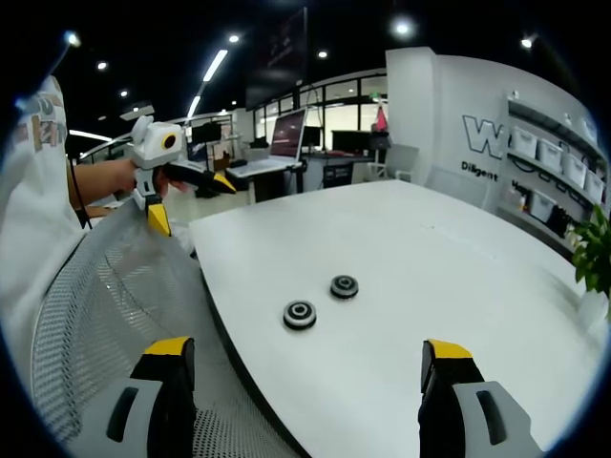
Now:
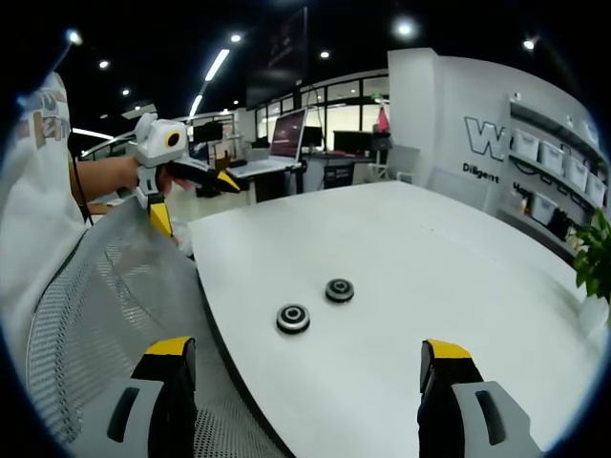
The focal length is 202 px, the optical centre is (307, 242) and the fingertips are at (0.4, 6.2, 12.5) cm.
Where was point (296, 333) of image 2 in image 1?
[302, 329]
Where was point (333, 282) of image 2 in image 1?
[338, 279]
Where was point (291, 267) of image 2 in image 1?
[295, 265]
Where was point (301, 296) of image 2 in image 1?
[306, 292]
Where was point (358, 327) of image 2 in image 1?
[363, 323]
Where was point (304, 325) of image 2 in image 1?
[310, 321]
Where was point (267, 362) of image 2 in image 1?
[275, 358]
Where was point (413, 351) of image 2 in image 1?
[414, 351]
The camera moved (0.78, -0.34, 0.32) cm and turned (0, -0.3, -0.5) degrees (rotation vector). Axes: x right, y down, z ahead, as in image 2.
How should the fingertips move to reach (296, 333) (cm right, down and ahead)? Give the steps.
Match in image 1: (302, 329)
Lens distortion: small
With the camera's turn undone = (302, 329) rotated by (0, 0.3, 0.5) degrees = (302, 329)
Disparity in x = 302 - 296 = 6 px, too small to triangulate
Depth ≈ 23.9 cm
Right of the camera ≈ -1.4 cm
Down from the camera ≈ 11.6 cm
From the fingertips = (right, down, depth) - fingertips = (-1.4, 11.6, 23.9) - (0.4, 6.2, 12.5) = (-1.8, 5.4, 11.4) cm
Between the fingers? no
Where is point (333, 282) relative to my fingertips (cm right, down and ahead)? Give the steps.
Match in image 1: (338, 279)
Lens distortion: small
With the camera's turn undone = (338, 279) rotated by (0, 0.3, 0.5) degrees = (339, 279)
Disparity in x = 339 - 333 = 6 px, too small to triangulate
Depth ≈ 30.2 cm
Right of the camera ≈ 3.9 cm
Down from the camera ≈ 6.2 cm
From the fingertips = (right, down, depth) - fingertips = (3.9, 6.2, 30.2) - (0.4, 6.2, 12.5) = (3.5, 0.0, 17.7) cm
Between the fingers? no
